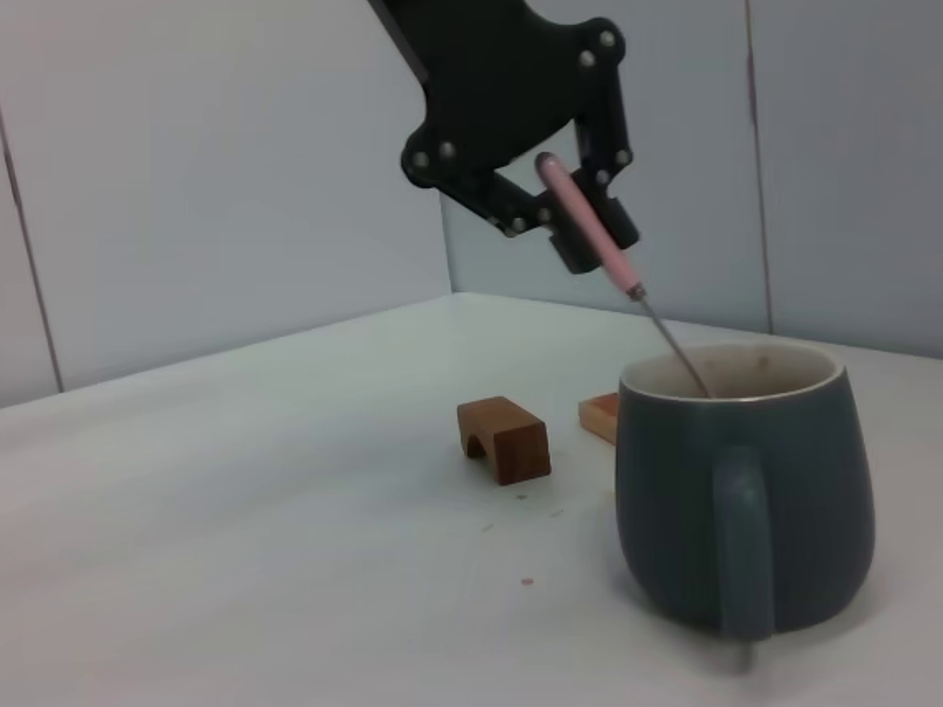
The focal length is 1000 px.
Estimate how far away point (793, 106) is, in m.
0.683
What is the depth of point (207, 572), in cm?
46.9
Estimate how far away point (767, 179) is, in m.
0.713
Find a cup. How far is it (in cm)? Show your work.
Location: (747, 493)
Opposite edges: (617, 504), (869, 479)
Size in the image = sqrt((869 - 617)^2 + (504 - 479)^2) = 253 px
True size ≈ 8.6 cm
Distance from the camera = focal length * true size / size in the image = 1000 * 8.6 / 253 = 34.0 cm
